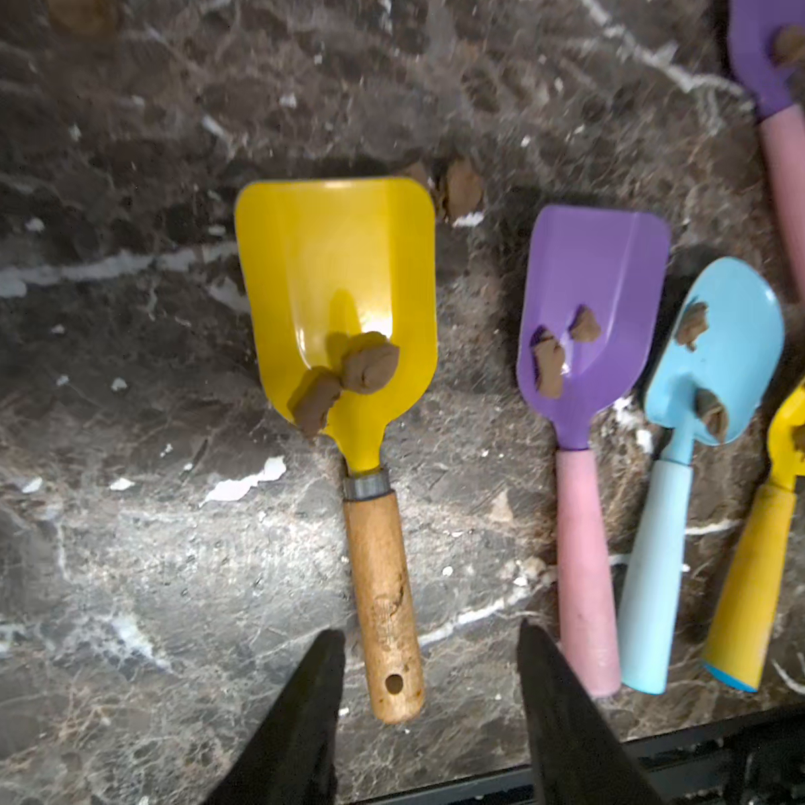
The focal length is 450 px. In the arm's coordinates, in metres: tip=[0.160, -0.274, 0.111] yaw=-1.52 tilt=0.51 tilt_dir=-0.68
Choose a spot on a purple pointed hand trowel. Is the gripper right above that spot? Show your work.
Purple pointed hand trowel: pixel (599, 253)
Where the gripper would land: (347, 511)
Error right in the image ≈ 0.112 m
Error up in the image ≈ 0.097 m
Image right, in the arm's axes = (cos(yaw), sin(yaw)) = (cos(-1.52), sin(-1.52)) = (0.051, -0.999)
Image up, in the arm's axes = (-sin(yaw), cos(yaw)) = (0.999, 0.051)
Move = error right × image right + error up × image up = 0.112 × (0.051, -0.999) + 0.097 × (0.999, 0.051) = (0.103, -0.107) m
Target = tip + move = (0.160, -0.274) + (0.103, -0.107) = (0.263, -0.381) m
Distance to move = √(0.103² + (-0.107)²) = 0.149 m
Lined up (within 0.02 m)? 0.149 ≥ 0.02, so no
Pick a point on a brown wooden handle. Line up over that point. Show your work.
Brown wooden handle: pixel (380, 571)
Where the gripper would land: (347, 511)
Error right in the image ≈ 0.010 m
Error up in the image ≈ -0.021 m
Image right, in the arm's axes = (cos(yaw), sin(yaw)) = (cos(-1.52), sin(-1.52)) = (0.051, -0.999)
Image up, in the arm's axes = (-sin(yaw), cos(yaw)) = (0.999, 0.051)
Move = error right × image right + error up × image up = 0.010 × (0.051, -0.999) + (-0.021) × (0.999, 0.051) = (-0.020, -0.011) m
Target = tip + move = (0.160, -0.274) + (-0.020, -0.011) = (0.140, -0.285) m
Distance to move = √((-0.020)² + (-0.011)²) = 0.023 m
Lined up already (within 0.02 m)? 0.023 ≥ 0.02, so no
